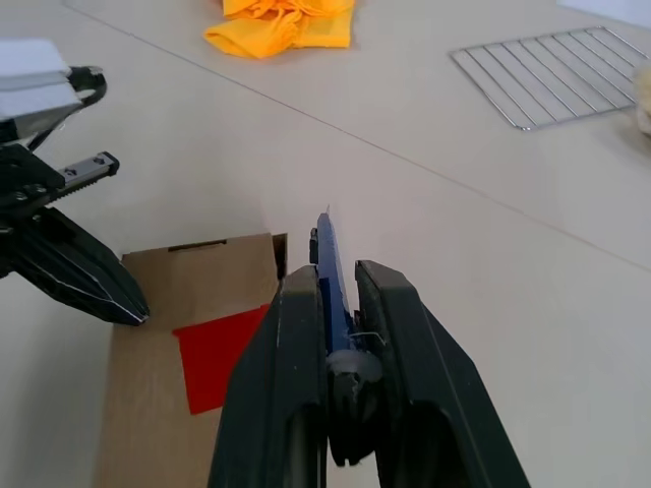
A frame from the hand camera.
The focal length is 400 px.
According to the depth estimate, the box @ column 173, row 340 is 20.2 centimeters from the camera.
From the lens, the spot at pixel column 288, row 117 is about 40.3 centimeters away.
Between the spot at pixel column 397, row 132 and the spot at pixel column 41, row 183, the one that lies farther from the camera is the spot at pixel column 397, row 132.
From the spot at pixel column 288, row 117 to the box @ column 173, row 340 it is 27.0 centimeters.
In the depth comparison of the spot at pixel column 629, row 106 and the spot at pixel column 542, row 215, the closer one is the spot at pixel column 542, row 215.
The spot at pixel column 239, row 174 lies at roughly 35.5 centimeters from the camera.
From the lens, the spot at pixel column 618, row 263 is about 29.5 centimeters away.
